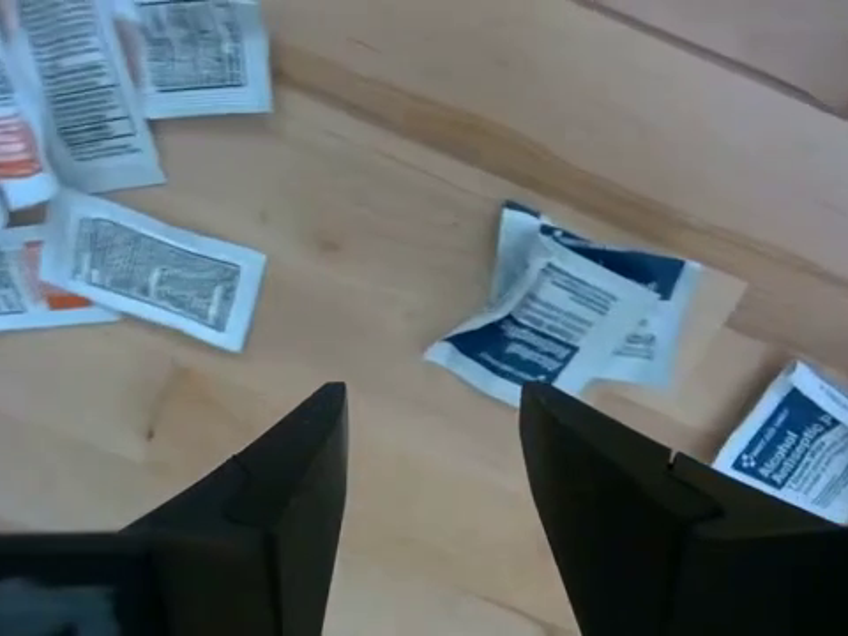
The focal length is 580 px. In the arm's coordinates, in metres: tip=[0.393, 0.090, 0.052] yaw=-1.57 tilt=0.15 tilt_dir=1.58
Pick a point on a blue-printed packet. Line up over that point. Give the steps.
Blue-printed packet: pixel (813, 442)
Spot straight below the gripper: (461, 311)
Gap right in the image ≈ 0.104 m
Gap up in the image ≈ -0.035 m
Image right, in the arm's axes = (cos(yaw), sin(yaw)) = (cos(-1.57), sin(-1.57)) = (0.001, -1.000)
Image up, in the arm's axes = (-sin(yaw), cos(yaw)) = (1.000, 0.001)
Move = gap right * image right + gap up * image up = 0.104 * (0.001, -1.000) + (-0.035) * (1.000, 0.001) = (-0.035, -0.104) m
Target = tip + move = (0.393, 0.090) + (-0.035, -0.104) = (0.358, -0.014) m
Distance to move = sqrt((-0.035)^2 + (-0.104)^2) = 0.110 m
Lined up to begin with (within 0.02 m)? 0.110 >= 0.02, so no
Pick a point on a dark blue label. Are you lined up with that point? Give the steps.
Dark blue label: pixel (520, 354)
Spot straight below the gripper: (461, 311)
Gap right in the image ≈ 0.018 m
Gap up in the image ≈ -0.011 m
Image right, in the arm's axes = (cos(yaw), sin(yaw)) = (cos(-1.57), sin(-1.57)) = (0.001, -1.000)
Image up, in the arm's axes = (-sin(yaw), cos(yaw)) = (1.000, 0.001)
Move = gap right * image right + gap up * image up = 0.018 * (0.001, -1.000) + (-0.011) * (1.000, 0.001) = (-0.011, -0.018) m
Target = tip + move = (0.393, 0.090) + (-0.011, -0.018) = (0.382, 0.072) m
Distance to move = sqrt((-0.011)^2 + (-0.018)^2) = 0.021 m
Lined up (within 0.02 m)? 0.021 >= 0.02, so no
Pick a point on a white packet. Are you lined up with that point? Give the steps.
White packet: pixel (166, 274)
Spot straight below the gripper: (461, 311)
Gap right in the image ≈ -0.085 m
Gap up in the image ≈ 0.009 m
Image right, in the arm's axes = (cos(yaw), sin(yaw)) = (cos(-1.57), sin(-1.57)) = (0.001, -1.000)
Image up, in the arm's axes = (-sin(yaw), cos(yaw)) = (1.000, 0.001)
Move = gap right * image right + gap up * image up = -0.085 * (0.001, -1.000) + 0.009 * (1.000, 0.001) = (0.009, 0.085) m
Target = tip + move = (0.393, 0.090) + (0.009, 0.085) = (0.402, 0.175) m
Distance to move = sqrt(0.009^2 + 0.085^2) = 0.085 m
Lined up (within 0.02 m)? 0.085 >= 0.02, so no
